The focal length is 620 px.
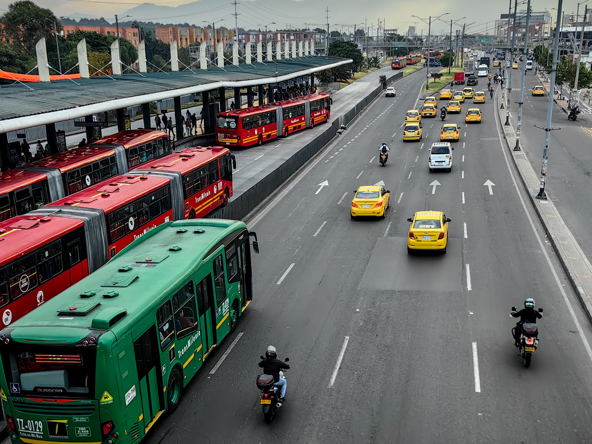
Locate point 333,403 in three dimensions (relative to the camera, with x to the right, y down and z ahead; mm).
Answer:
(794, 3891, 13314)

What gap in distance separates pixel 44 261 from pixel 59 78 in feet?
136

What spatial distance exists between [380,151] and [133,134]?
17.3 meters

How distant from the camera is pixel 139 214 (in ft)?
72.0

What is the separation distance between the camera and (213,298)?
15.2m

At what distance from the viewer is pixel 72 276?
57.8ft

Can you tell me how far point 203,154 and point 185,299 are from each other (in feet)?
55.2

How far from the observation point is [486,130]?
60.3 m

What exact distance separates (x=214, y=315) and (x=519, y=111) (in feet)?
179

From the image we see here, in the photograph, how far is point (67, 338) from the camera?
33.4ft

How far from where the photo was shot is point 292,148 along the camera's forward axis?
51.0 m

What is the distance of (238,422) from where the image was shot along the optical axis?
12598 mm

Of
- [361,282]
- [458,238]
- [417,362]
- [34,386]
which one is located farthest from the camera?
[458,238]

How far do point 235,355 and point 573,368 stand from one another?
813 cm

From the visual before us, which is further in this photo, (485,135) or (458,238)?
(485,135)

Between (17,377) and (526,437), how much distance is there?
9.43m

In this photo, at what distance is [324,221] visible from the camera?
96.7 feet

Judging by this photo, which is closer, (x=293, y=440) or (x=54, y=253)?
(x=293, y=440)

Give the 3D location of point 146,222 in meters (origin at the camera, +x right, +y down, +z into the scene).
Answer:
(-5.49, 0.00, 22.49)

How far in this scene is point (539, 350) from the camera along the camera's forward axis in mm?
15891

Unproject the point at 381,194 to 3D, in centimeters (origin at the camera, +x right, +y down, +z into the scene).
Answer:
(404, -130, 2989)

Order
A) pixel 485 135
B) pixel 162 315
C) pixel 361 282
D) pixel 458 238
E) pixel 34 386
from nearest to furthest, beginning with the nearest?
pixel 34 386 < pixel 162 315 < pixel 361 282 < pixel 458 238 < pixel 485 135
